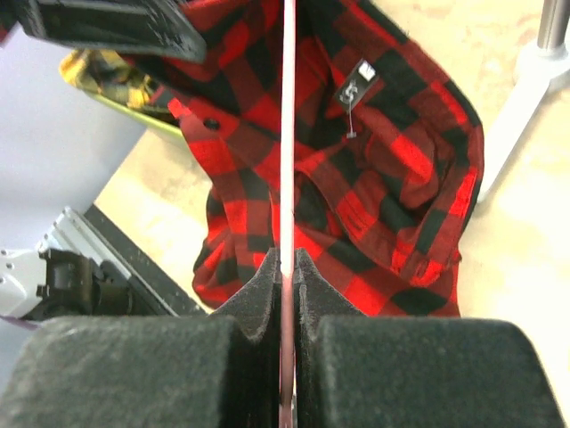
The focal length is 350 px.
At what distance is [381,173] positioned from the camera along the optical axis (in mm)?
290

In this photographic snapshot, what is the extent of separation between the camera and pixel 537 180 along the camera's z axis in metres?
0.361

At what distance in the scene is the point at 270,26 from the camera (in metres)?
0.222

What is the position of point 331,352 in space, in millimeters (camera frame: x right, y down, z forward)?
(4, 13, 33)

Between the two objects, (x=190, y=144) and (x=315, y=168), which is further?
(x=190, y=144)

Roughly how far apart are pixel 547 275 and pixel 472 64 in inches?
11.01

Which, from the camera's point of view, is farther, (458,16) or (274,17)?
(458,16)

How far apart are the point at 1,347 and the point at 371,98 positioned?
0.742m

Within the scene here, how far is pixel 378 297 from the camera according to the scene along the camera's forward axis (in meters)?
0.324

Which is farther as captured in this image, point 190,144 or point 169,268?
point 169,268

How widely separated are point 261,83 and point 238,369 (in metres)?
0.235

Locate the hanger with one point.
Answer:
[288, 134]

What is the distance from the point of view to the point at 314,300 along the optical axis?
0.090 m

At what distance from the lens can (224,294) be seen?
44.5cm

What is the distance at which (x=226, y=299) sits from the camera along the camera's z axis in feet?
1.480

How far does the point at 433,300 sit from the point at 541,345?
10.2 centimetres

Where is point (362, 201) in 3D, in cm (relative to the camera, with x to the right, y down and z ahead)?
(6.1, -1.4, 29.9)

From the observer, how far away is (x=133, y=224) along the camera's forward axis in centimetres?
60.7
